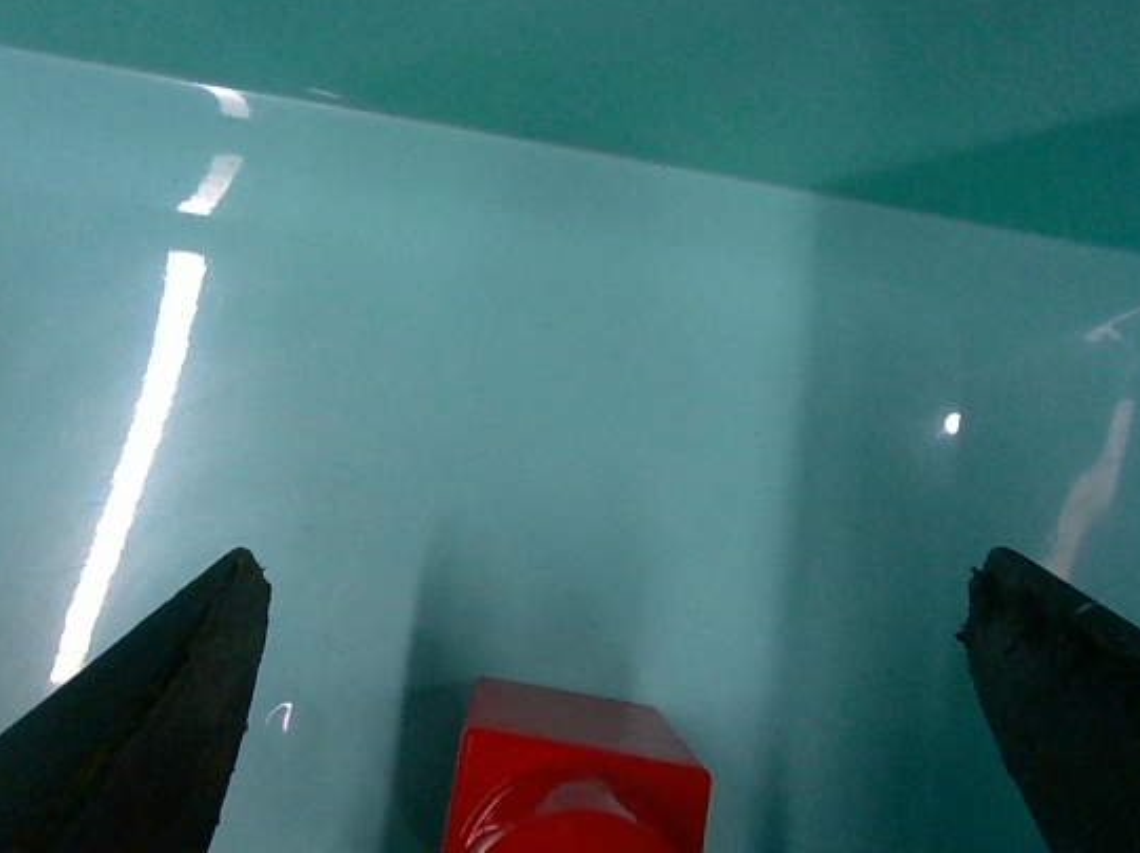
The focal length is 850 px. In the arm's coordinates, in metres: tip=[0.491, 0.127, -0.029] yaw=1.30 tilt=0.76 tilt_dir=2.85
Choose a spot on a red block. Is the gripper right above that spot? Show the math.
Red block: pixel (576, 769)
Spot straight below the gripper: (581, 563)
Error right in the image ≈ -0.003 m
Error up in the image ≈ -0.025 m
Image right, in the arm's axes = (cos(yaw), sin(yaw)) = (cos(1.30), sin(1.30)) = (0.267, 0.964)
Image up, in the arm's axes = (-sin(yaw), cos(yaw)) = (-0.964, 0.267)
Move = error right · image right + error up · image up = -0.003 · (0.267, 0.964) + (-0.025) · (-0.964, 0.267) = (0.023, -0.010) m
Target = tip + move = (0.491, 0.127) + (0.023, -0.010) = (0.514, 0.117) m
Length of the move = √(0.023² + (-0.010)²) = 0.025 m
Lined up (within 0.02 m)? 0.025 ≥ 0.02, so no
